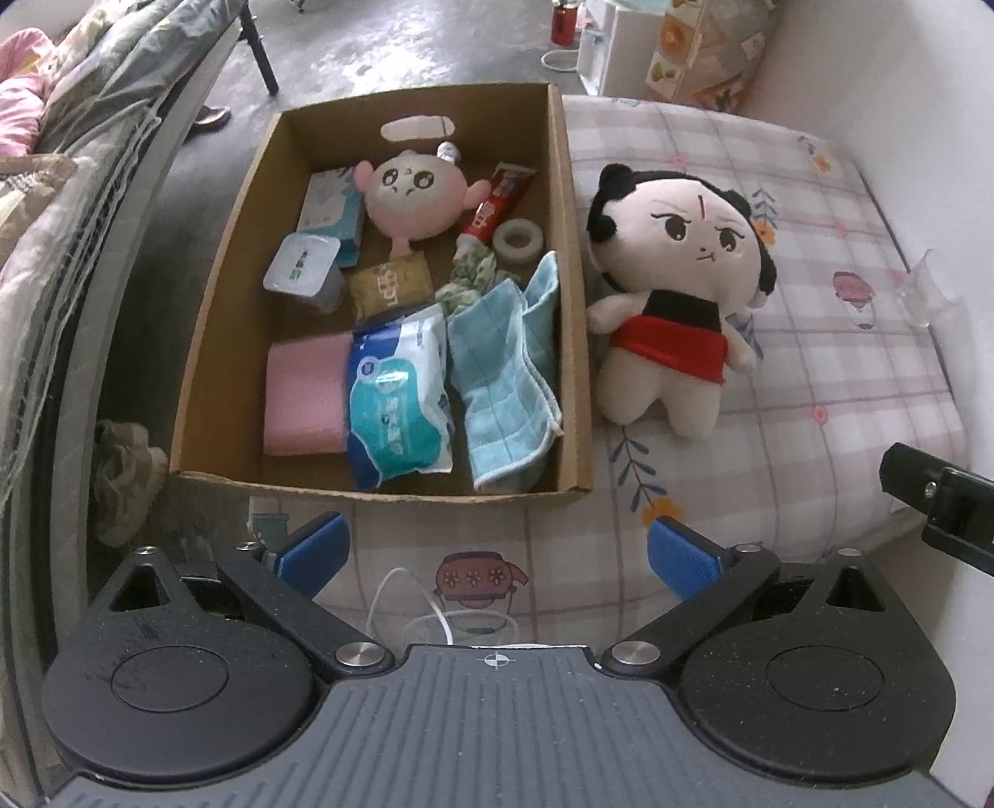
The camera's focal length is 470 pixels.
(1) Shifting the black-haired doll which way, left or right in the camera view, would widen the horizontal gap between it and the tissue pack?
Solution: right
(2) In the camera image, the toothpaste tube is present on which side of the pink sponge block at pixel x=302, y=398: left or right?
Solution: right
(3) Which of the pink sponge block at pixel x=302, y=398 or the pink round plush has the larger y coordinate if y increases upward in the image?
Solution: the pink round plush
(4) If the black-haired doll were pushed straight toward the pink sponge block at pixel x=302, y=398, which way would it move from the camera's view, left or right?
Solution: left
